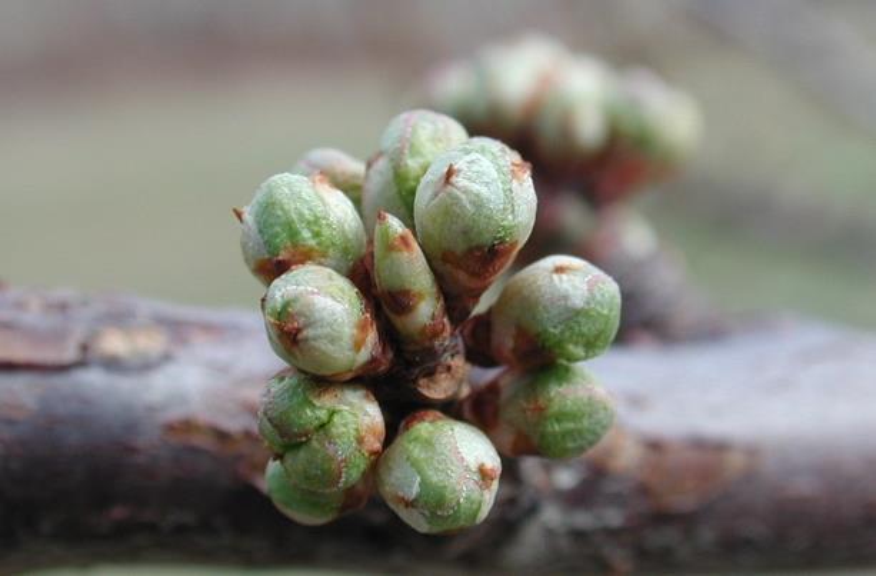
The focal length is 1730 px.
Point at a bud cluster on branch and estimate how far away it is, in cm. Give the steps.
Pixel: (417, 328)
Edges: (395, 119), (440, 530)
Span in pixels = √((440 − 395)² + (530 − 119)²) = 413 px
True span ≈ 1.4 cm
Depth = focal length × true span ÷ span in pixels = 1730 × 1.4 ÷ 413 = 5.9 cm
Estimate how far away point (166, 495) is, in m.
0.070
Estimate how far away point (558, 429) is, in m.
0.062
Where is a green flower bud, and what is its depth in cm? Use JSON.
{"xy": [473, 217], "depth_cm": 5.7}
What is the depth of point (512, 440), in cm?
6.3
